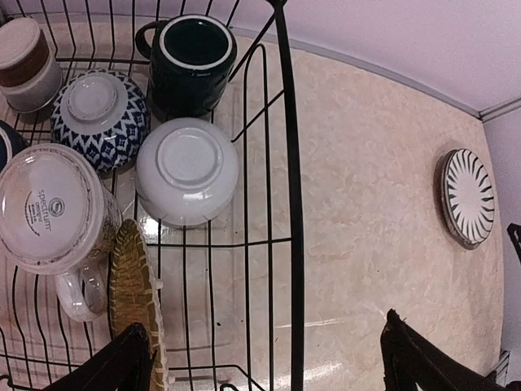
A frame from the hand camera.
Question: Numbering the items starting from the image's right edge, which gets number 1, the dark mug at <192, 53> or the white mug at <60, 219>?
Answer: the dark mug

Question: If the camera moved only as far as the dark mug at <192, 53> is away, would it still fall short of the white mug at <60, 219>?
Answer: no

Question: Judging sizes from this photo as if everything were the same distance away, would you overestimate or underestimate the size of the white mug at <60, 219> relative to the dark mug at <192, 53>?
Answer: overestimate

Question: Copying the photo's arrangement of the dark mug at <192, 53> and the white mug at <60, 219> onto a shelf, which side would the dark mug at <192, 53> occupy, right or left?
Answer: right

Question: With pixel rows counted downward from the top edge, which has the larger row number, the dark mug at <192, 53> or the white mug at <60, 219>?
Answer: the white mug

